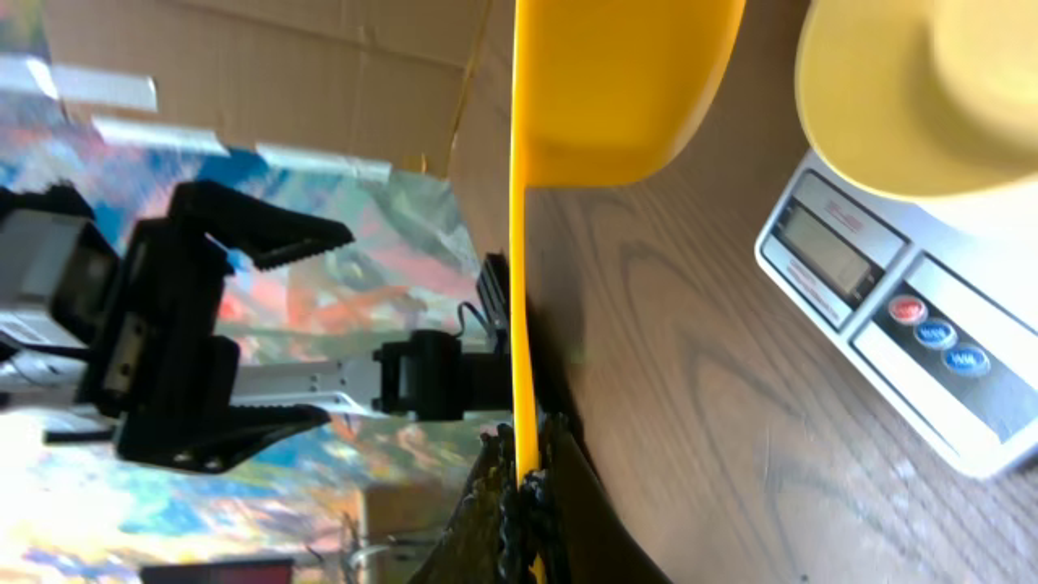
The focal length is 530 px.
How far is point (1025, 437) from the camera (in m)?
0.187
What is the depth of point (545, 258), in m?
0.592
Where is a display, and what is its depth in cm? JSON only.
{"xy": [834, 258], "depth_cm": 25.7}
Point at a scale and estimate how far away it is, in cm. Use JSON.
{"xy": [913, 289], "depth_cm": 22.1}
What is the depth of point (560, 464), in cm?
7.8
